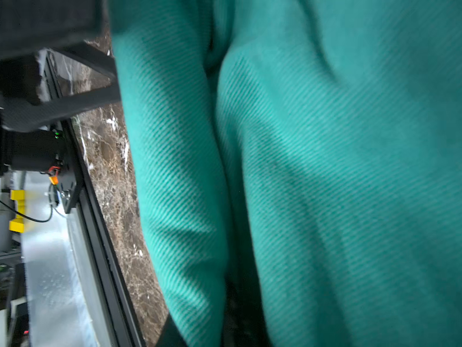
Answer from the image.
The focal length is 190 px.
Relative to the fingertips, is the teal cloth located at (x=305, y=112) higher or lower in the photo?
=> higher
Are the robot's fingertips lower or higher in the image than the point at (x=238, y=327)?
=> higher
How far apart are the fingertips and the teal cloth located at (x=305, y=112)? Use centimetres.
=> 8.3 centimeters
